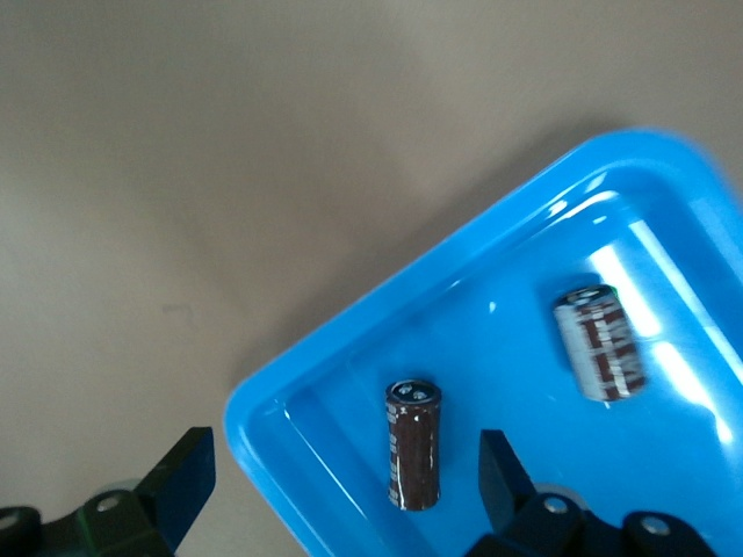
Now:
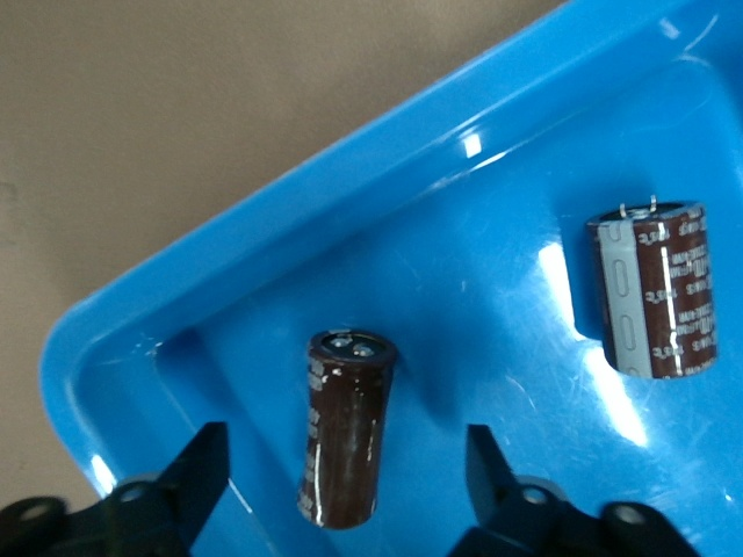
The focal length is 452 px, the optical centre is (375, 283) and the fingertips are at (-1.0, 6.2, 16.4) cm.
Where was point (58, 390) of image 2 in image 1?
[236, 435]
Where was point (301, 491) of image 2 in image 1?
[390, 487]
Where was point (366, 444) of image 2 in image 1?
[428, 455]
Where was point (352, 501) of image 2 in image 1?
[423, 492]
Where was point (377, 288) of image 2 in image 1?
[425, 350]
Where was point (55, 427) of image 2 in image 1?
[236, 457]
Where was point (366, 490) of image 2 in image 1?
[432, 484]
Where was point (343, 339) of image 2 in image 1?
[406, 388]
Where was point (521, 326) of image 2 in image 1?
[523, 369]
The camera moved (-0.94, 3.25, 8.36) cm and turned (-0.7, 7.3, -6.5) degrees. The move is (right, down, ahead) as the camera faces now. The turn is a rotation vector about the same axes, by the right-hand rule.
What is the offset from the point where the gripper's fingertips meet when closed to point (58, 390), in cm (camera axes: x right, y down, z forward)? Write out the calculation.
Match in image 1: (236, 435)
Lens distortion: small
With the camera's turn undone = (236, 435) rotated by (0.7, -7.3, 6.5) degrees = (154, 416)
Parallax in x = 154 - 58 = 96 px
Pixels from centre = 154 - 375 = -221 px
Depth = (focal length * move right - pixels from centre * move ahead) / parallax = (452 * (-0.94) - (-221) * 8.36) / 96 = (-424.88 - (-1847.56)) / 96 = 1422.68 / 96 = 14.8 cm
Right of the camera ≈ -10.5 cm
Down from the camera ≈ 3.6 cm
From the fingertips = (right, down, depth) - fingertips = (-10.5, 3.6, 14.8) - (-1.0, 6.2, 16.4) = (-9.5, -2.6, -1.6) cm
If I closed now, would that point be between the fingertips? no
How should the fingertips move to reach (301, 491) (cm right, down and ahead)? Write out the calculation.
Match in image 1: (390, 487)
Lens distortion: small
With the camera's turn undone = (390, 487) rotated by (0.7, -7.3, 6.5) degrees = (309, 479)
Parallax in y = 479 - 491 = -12 px
Pixels from centre = 479 - 283 = 196 px
Depth = (focal length * move down - pixels from centre * move ahead) / parallax = (452 * 3.25 - 196 * 8.36) / (-12) = (1469 - 1638.56) / (-12) = -169.56 / (-12) = 14.1 cm
Right of the camera = (x - centre x) * depth / focal length = (301 - 375) * 14.1 / 452 = -2.3 cm
Down from the camera = (y - centre y) * depth / focal length = (491 - 283) * 14.1 / 452 = 6.5 cm
From the fingertips = (right, down, depth) - fingertips = (-2.3, 6.5, 14.1) - (-1.0, 6.2, 16.4) = (-1.3, 0.3, -2.3) cm
If I closed now, would that point be between the fingertips? yes
